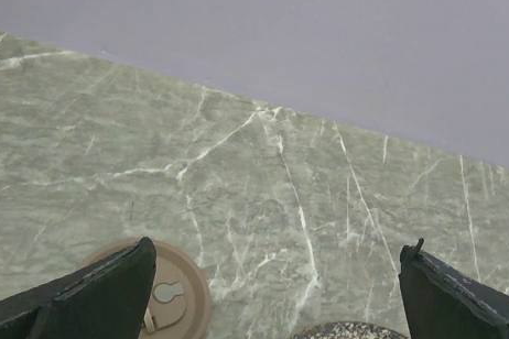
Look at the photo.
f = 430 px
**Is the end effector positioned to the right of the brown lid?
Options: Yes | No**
Yes

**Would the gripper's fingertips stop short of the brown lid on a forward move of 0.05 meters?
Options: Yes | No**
Yes

